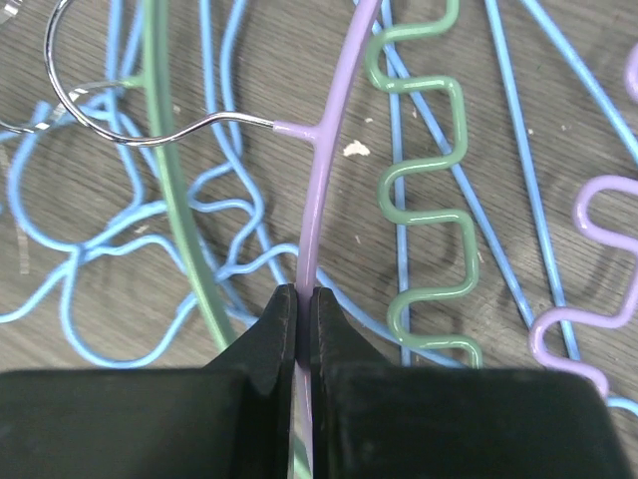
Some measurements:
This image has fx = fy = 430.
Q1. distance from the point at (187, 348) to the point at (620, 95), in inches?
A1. Approximately 8.2 inches.

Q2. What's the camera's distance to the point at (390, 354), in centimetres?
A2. Approximately 18.6 centimetres.

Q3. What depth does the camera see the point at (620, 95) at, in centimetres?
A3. Approximately 16.1 centimetres.

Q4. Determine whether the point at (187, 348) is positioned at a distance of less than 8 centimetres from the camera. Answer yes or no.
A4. No.

